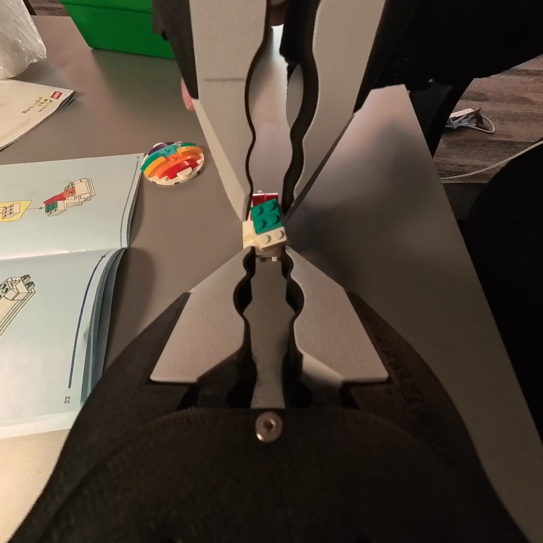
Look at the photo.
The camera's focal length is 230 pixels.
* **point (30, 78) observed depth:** 0.328 metres.
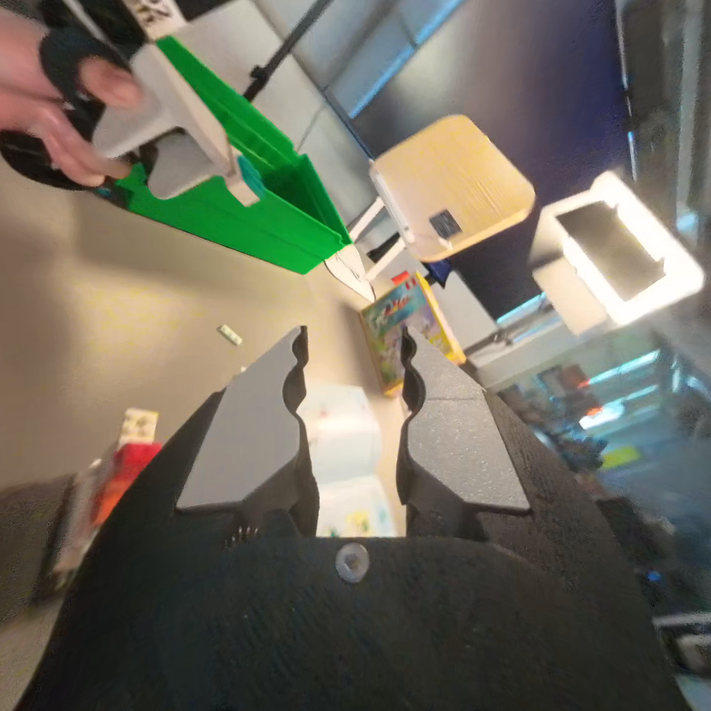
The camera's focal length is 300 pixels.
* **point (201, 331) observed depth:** 0.293 metres.
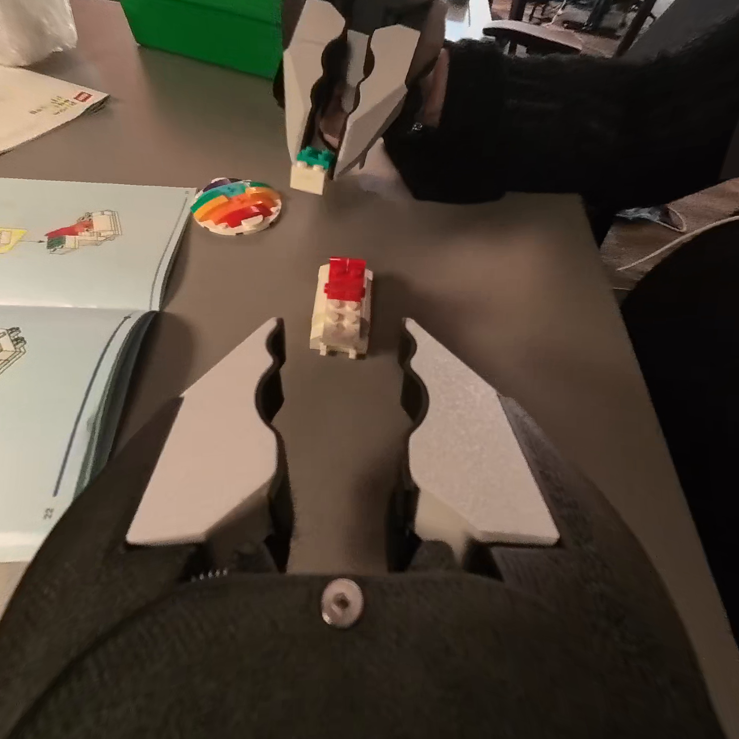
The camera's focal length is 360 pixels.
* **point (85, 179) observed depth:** 0.254 metres.
